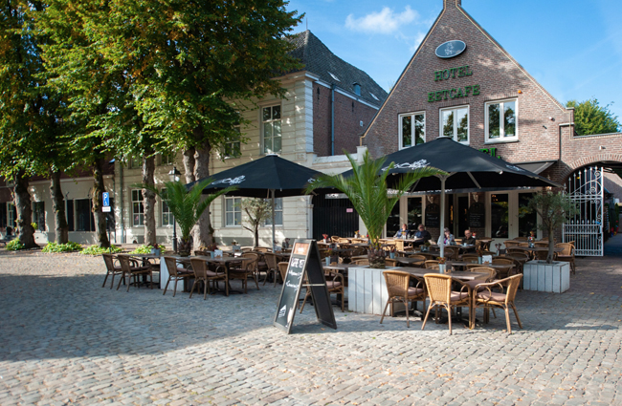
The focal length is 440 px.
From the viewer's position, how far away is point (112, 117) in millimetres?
16500

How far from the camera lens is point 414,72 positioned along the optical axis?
1781 centimetres

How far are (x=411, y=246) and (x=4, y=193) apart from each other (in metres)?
32.8

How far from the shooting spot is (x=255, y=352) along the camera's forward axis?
210 inches

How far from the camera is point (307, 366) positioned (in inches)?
190

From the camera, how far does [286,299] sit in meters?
6.39

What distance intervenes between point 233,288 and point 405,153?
16.2 feet

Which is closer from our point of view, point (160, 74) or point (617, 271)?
point (617, 271)

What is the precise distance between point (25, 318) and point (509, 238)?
1503 cm

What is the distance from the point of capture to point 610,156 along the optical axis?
46.9 ft

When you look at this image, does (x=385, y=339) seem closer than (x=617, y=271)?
Yes

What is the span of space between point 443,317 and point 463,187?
4691 mm

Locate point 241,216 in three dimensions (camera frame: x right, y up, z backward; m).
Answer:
(-3.46, -0.67, -21.73)

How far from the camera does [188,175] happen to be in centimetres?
1675

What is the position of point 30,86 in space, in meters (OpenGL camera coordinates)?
(-12.66, 5.26, -19.67)

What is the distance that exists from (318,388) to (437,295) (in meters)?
2.71

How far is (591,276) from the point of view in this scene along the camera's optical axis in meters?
11.1

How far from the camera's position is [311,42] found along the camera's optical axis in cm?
2202

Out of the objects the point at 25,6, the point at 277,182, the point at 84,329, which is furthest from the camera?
the point at 25,6

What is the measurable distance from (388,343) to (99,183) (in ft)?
58.1

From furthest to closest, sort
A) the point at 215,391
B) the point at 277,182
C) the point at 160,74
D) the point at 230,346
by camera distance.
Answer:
the point at 160,74, the point at 277,182, the point at 230,346, the point at 215,391

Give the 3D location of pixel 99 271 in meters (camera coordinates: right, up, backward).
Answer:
(-6.54, -2.13, -13.52)
